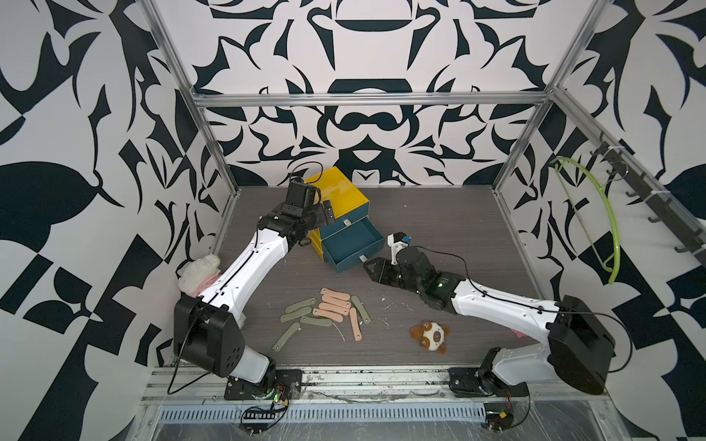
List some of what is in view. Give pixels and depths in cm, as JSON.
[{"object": "pink folding knife top", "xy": [334, 293], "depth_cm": 91.5}, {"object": "pink folding knife upright", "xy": [356, 330], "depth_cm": 84.4}, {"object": "brown white plush toy", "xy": [432, 335], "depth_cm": 80.8}, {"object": "olive folding knife", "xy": [306, 311], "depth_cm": 87.7}, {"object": "olive folding knife", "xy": [292, 307], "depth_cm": 88.5}, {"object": "olive folding knife lowest", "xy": [289, 332], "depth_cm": 84.0}]
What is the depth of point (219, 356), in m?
0.417
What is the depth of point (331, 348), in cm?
82.0
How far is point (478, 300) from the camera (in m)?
0.549
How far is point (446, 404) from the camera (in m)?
0.730
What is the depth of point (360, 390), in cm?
74.9
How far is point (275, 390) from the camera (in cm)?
74.0
